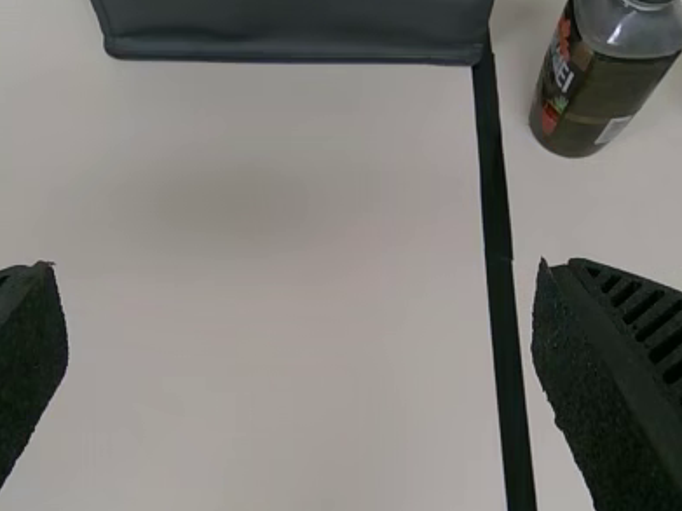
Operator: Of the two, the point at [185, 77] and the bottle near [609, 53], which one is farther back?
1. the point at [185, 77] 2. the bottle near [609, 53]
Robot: 1. the point at [185, 77]
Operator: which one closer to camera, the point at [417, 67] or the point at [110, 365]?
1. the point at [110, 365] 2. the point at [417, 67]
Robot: 1. the point at [110, 365]
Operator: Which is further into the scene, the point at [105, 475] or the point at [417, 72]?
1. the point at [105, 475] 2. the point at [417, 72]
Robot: 2. the point at [417, 72]
